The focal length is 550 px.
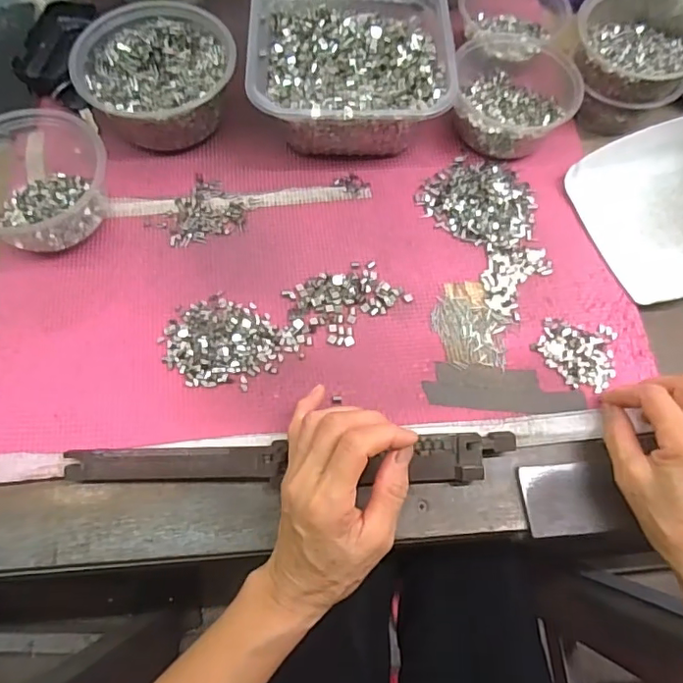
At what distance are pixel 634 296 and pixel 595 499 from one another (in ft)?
0.565

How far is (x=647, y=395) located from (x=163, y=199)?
415 millimetres

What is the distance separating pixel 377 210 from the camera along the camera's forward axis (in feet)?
1.595

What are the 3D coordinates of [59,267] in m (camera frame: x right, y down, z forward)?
(-0.228, -0.060, 0.447)

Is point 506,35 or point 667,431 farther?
point 506,35

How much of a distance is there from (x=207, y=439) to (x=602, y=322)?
325mm

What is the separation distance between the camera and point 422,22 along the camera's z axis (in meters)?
0.502

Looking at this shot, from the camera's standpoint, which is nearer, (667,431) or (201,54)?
(667,431)

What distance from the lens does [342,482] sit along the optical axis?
31.6 cm

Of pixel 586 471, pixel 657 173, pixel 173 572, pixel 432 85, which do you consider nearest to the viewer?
pixel 586 471

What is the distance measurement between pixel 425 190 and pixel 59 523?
394 mm

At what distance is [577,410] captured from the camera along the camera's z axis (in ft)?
1.363

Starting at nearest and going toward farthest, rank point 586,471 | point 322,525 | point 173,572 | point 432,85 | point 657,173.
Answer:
point 322,525, point 586,471, point 432,85, point 657,173, point 173,572

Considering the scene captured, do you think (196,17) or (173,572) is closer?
(196,17)

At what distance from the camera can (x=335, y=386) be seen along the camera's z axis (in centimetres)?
41.9

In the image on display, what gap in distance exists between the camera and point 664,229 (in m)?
0.488

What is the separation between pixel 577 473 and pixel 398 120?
12.20 inches

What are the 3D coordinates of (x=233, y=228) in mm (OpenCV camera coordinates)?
(-93, -98, 474)

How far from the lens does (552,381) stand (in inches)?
16.67

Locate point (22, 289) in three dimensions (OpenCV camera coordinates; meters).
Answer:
(-0.252, -0.041, 0.438)

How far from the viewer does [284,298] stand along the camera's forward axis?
17.61 inches

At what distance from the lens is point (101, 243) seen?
0.460m

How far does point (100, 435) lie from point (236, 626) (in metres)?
0.164
